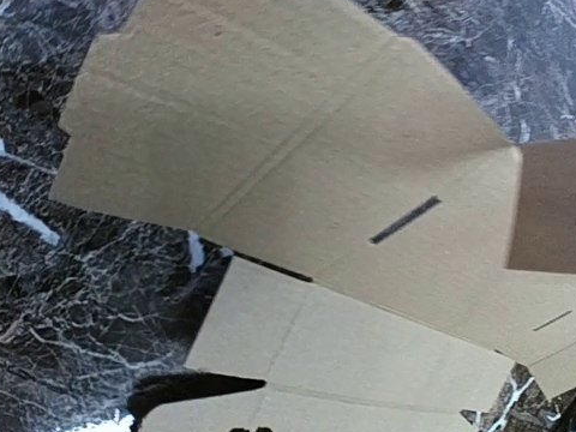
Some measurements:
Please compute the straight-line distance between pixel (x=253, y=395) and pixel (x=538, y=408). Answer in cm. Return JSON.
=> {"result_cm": 36.3}
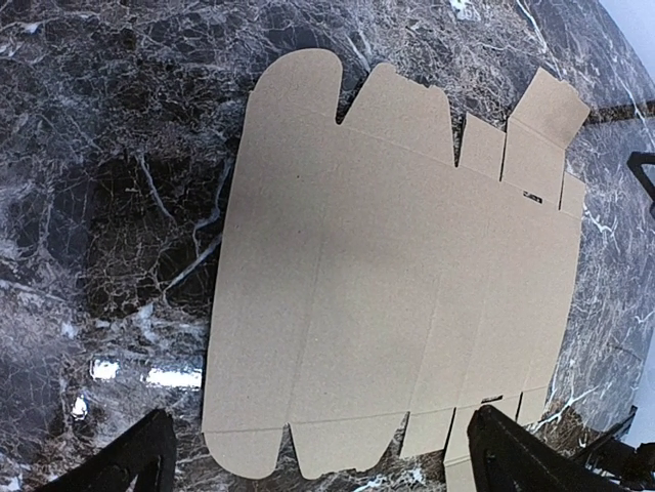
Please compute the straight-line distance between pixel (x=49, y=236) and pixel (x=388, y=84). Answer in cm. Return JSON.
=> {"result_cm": 20.4}
